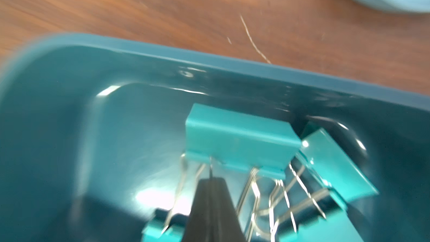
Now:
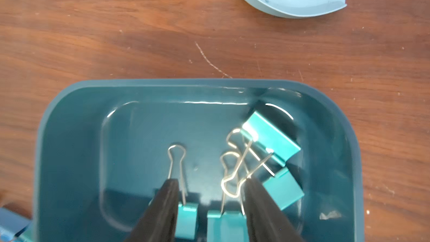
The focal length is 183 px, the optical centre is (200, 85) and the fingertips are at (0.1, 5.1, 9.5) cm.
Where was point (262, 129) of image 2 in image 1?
[324, 153]
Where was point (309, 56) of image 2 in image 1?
[393, 65]
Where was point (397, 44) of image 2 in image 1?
out of view
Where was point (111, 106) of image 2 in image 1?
[107, 82]
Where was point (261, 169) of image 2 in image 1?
[307, 205]
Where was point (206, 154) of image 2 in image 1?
[232, 172]
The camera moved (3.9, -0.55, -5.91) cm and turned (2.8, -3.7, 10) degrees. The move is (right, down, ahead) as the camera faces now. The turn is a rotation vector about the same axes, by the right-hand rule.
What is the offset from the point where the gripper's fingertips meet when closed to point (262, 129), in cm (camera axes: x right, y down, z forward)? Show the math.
In image 1: (324, 153)
Lens distortion: small
Without the rotation = (324, 153) rotated by (-2.8, 3.7, -10) degrees = (356, 142)
Disparity in x = 356 − 262 = 94 px
Pixels from centre = 356 − 200 = 156 px
Depth = (focal length × move right − pixels from centre × move ahead) / disparity = (183 × 3.9 − 156 × (-5.91)) / 94 = (713.7 − (-921.96)) / 94 = 1635.66 / 94 = 17.4 cm
Right of the camera ≈ 5.9 cm
Down from the camera ≈ 3.9 cm
Offset = (right, down, depth) − fingertips = (5.9, 3.9, 17.4) − (0.1, 5.1, 9.5) = (5.8, -1.2, 7.9) cm
Between the fingers? no
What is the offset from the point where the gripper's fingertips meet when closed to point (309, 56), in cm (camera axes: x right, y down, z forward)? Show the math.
In image 1: (393, 65)
Lens distortion: small
Without the rotation = (393, 65) rotated by (-2.8, 3.7, -10) degrees = (412, 36)
Disparity in x = 412 − 309 = 103 px
Pixels from centre = 412 − 200 = 212 px
Depth = (focal length × move right − pixels from centre × move ahead) / disparity = (183 × 3.9 − 212 × (-5.91)) / 103 = (713.7 − (-1252.92)) / 103 = 1966.62 / 103 = 19.1 cm
Right of the camera ≈ 11.5 cm
Down from the camera ≈ -2.8 cm
Offset = (right, down, depth) − fingertips = (11.5, -2.8, 19.1) − (0.1, 5.1, 9.5) = (11.4, -7.9, 9.6) cm
Between the fingers? no
